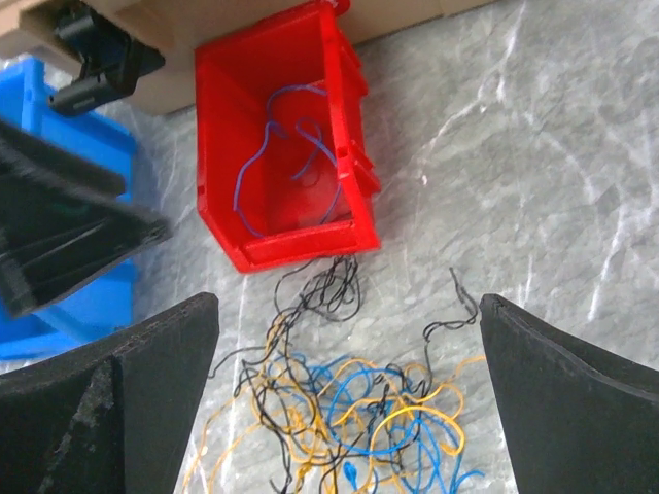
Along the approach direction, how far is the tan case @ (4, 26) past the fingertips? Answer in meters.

0.209 m forward.

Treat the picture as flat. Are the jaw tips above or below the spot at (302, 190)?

In the picture, the jaw tips are below the spot at (302, 190).

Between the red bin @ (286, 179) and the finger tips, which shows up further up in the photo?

The red bin @ (286, 179) is further up in the photo.

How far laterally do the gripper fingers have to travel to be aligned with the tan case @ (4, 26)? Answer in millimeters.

About 226 mm to the left.

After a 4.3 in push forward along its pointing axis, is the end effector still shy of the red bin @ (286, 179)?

yes

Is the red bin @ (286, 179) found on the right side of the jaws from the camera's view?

no

